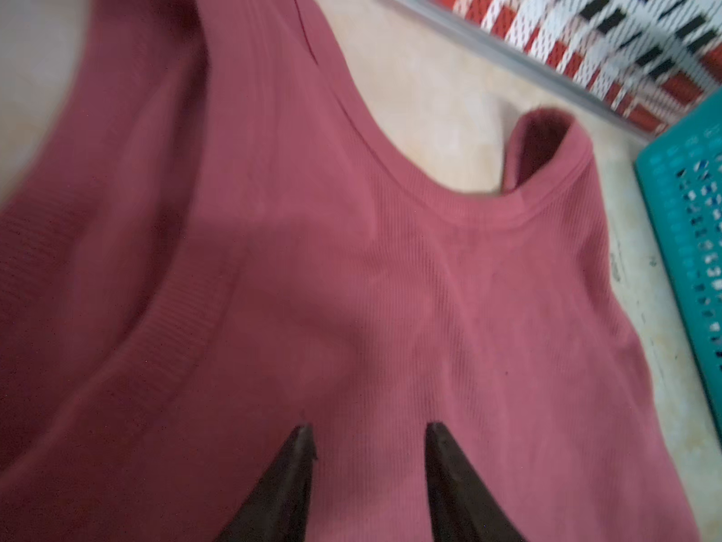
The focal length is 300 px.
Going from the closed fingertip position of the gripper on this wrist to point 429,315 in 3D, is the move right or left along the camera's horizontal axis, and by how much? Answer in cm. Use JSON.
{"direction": "right", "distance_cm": 2.9}

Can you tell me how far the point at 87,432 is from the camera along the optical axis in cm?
7.9

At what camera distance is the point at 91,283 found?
0.284 feet

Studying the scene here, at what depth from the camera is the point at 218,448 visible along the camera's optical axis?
0.301ft

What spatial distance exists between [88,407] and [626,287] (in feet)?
1.053

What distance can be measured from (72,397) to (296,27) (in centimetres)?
15.8

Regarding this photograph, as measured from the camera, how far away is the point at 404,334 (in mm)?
128

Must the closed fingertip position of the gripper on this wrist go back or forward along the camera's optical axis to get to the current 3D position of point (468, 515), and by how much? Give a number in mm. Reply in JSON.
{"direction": "back", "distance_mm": 36}

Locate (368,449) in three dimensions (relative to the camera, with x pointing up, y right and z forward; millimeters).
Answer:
(-60, 3, 110)

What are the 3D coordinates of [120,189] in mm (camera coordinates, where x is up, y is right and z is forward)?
(24, -74, 94)

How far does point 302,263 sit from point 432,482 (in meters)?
0.076

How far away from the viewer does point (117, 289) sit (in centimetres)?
8.9

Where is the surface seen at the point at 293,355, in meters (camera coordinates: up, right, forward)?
(-0.028, -0.024, 0.108)

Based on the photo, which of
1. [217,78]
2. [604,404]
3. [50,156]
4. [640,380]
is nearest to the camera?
[50,156]

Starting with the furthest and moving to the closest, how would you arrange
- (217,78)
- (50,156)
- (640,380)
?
(640,380), (217,78), (50,156)

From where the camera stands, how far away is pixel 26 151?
0.089 metres

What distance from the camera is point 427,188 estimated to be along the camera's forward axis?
15.7 centimetres

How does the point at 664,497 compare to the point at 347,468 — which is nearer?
the point at 347,468

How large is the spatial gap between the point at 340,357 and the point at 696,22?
456 mm

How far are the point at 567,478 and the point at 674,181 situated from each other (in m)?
0.277

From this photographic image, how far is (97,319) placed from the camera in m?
0.086

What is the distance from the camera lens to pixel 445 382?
0.133 m

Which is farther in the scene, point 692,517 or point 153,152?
point 692,517

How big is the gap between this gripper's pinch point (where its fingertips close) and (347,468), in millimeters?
19

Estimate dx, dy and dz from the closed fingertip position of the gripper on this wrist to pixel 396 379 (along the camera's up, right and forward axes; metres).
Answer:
(0.009, 0.012, 0.026)

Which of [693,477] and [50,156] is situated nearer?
[50,156]

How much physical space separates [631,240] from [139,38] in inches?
13.90
